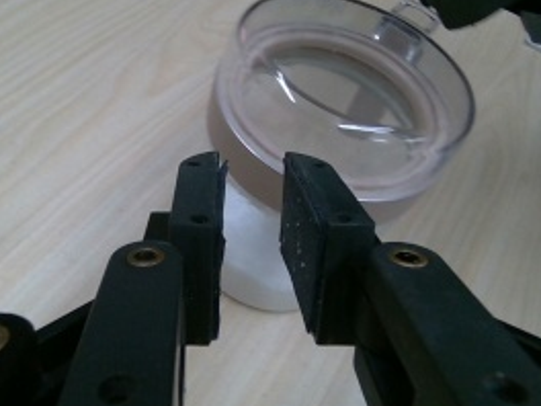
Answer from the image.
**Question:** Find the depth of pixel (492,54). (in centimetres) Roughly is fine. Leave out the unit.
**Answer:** 37

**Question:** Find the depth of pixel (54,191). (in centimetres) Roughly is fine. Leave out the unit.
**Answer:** 21

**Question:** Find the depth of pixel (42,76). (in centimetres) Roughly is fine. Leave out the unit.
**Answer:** 24

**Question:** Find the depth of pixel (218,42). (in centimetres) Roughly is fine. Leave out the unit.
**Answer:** 30

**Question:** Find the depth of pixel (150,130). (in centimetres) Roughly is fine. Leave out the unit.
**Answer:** 24

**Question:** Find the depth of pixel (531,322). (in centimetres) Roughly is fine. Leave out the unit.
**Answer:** 23

